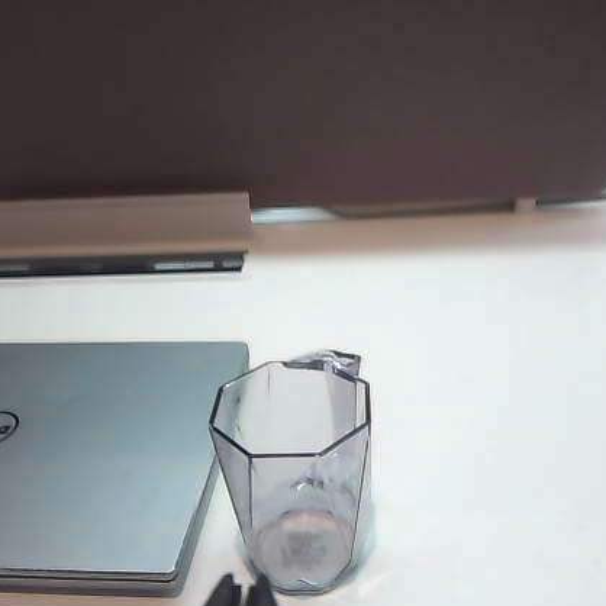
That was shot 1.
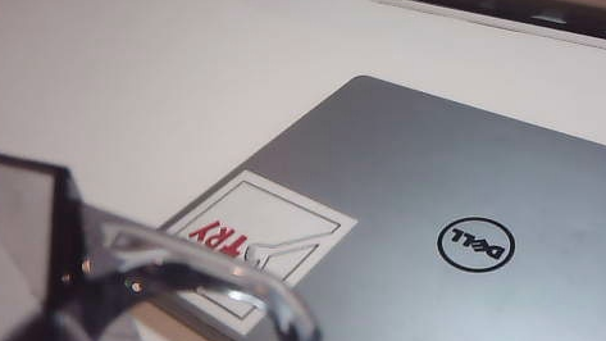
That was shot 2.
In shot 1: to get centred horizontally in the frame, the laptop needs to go right.
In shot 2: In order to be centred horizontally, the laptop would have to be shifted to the left.
